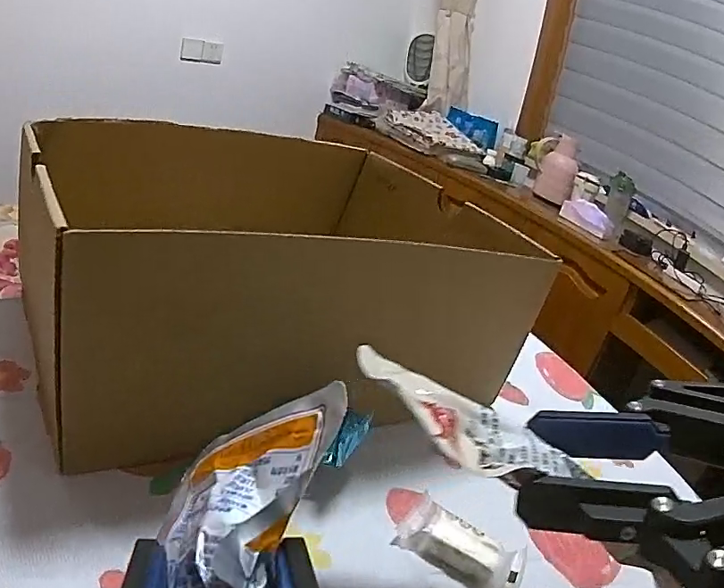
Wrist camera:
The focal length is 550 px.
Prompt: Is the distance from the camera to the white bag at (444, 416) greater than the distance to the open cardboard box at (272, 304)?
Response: No

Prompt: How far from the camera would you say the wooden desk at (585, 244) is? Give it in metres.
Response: 1.440 metres

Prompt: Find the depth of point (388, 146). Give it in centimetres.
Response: 203.6 centimetres

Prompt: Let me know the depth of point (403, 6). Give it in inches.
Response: 91.7 inches

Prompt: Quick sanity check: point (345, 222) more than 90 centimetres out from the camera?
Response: No

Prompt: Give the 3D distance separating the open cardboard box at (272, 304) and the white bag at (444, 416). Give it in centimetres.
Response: 9.2 centimetres

